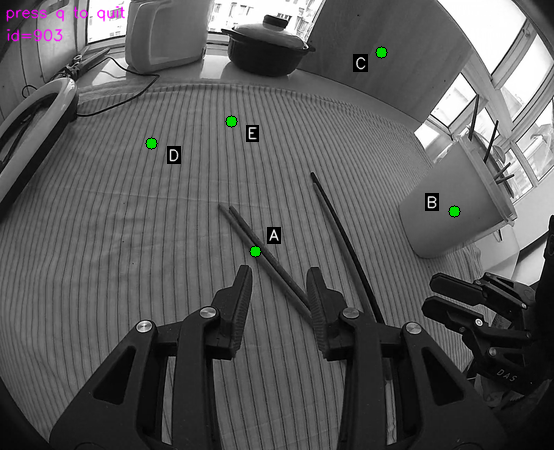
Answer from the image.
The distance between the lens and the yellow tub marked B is 17.1 cm.
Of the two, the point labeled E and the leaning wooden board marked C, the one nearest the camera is the point labeled E.
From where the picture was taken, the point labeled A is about 17.0 cm away.
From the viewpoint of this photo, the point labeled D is 18.6 cm away.
